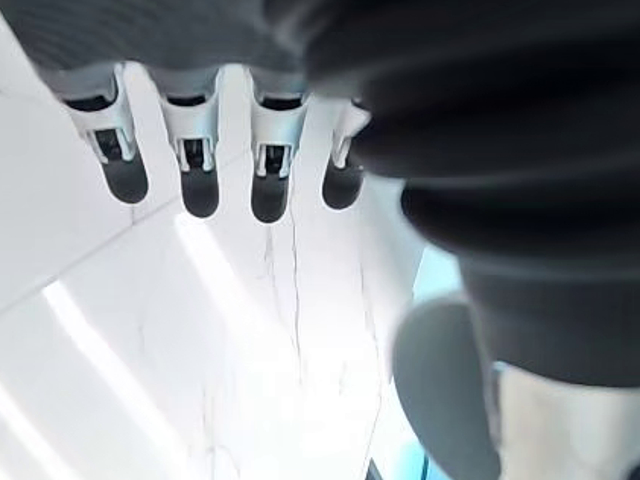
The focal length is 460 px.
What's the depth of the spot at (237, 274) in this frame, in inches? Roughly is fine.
~29 inches
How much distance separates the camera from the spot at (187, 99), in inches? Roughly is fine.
~6 inches
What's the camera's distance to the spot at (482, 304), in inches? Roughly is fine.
~4 inches
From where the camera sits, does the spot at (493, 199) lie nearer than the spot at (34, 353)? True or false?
true
